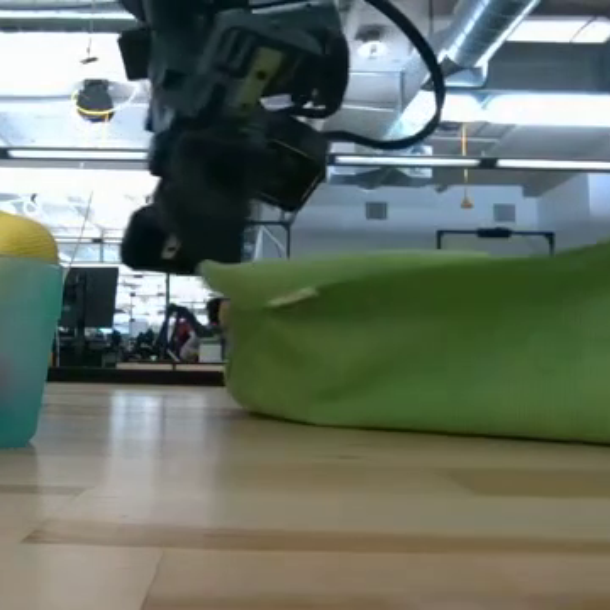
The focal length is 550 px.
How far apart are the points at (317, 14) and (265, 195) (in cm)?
11.9
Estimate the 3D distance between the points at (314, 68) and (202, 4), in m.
0.17
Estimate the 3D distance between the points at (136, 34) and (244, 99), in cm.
14.2
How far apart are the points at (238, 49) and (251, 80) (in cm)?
1.6
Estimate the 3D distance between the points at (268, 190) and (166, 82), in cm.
9.3
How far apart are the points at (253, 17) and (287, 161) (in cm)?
10.3
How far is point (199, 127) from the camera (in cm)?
30.4
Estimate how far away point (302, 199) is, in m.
0.37
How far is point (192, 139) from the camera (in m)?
0.28
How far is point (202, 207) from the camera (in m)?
0.29
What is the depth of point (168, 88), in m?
0.34
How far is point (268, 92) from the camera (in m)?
0.30
